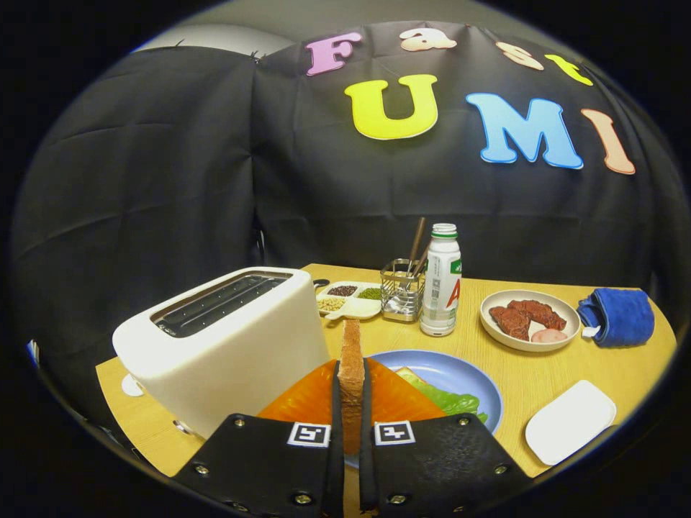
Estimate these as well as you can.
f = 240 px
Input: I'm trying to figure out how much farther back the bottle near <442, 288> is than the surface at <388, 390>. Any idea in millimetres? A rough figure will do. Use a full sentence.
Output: Taking the surface at <388, 390> as the reference, the bottle near <442, 288> is farther away by 224 mm.
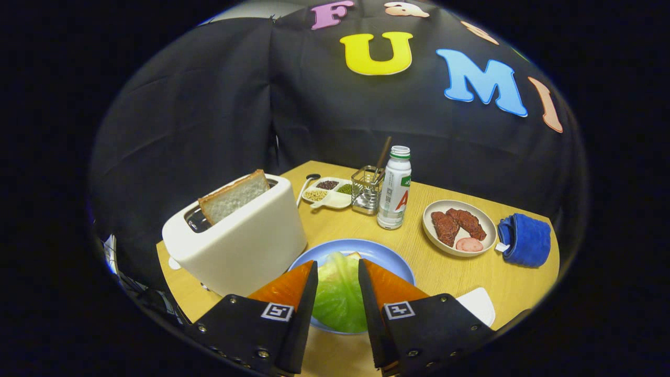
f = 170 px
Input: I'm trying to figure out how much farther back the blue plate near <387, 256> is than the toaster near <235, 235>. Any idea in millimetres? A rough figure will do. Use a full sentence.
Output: Taking the toaster near <235, 235> as the reference, the blue plate near <387, 256> is farther away by 111 mm.
